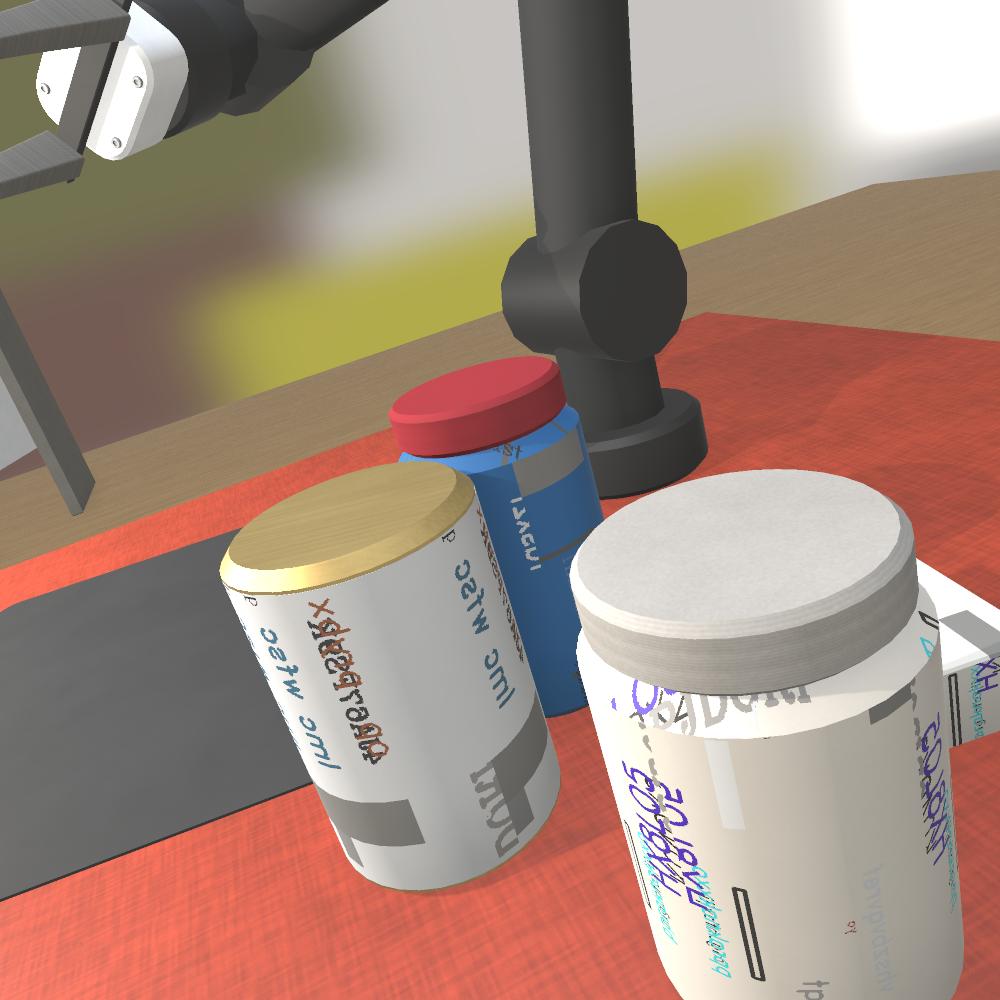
From where the camera stands, is the can at (399,671) or the jar at (776,736) closer? Answer in a sentence.
Comparing the can at (399,671) with the jar at (776,736), the nearer to the camera is the jar.

Checking: how far is the surface at (263,720) from my camera right now? (Unit: millimetres) Answer in a sentence.
The camera sees the surface at (263,720) at a depth of 345mm.

the surface at (377,532) or the surface at (544,223) nearer to camera
Answer in a sentence.
Of the surface at (544,223) and the surface at (377,532), the one nearer the lens is the surface at (377,532).

Depth check: is the surface at (667,491) in front of the surface at (810,370) from the camera's point of view?
Yes

the depth at the surface at (865,699)? (Unit: millimetres) Tell me briefly.
The camera is separated from the surface at (865,699) by 133mm.

